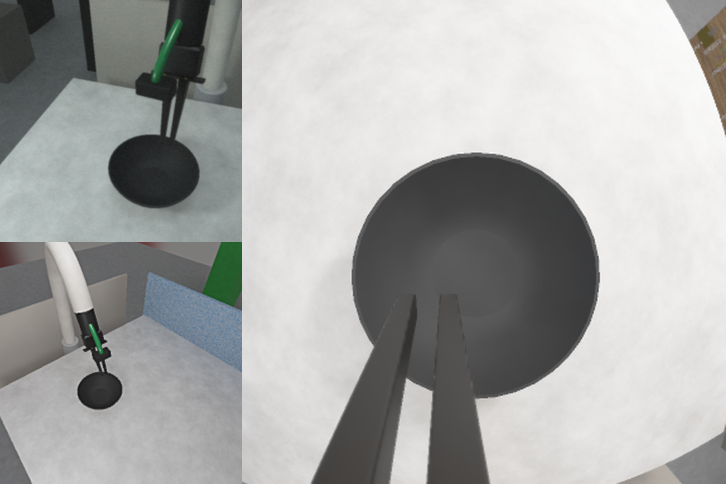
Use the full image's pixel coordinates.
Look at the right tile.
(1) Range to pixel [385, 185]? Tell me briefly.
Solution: Close to 25.1 cm.
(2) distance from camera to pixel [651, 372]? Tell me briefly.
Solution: It's about 26.6 cm away.
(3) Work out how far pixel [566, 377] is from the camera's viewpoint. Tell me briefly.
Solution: I'd say 26.1 cm.
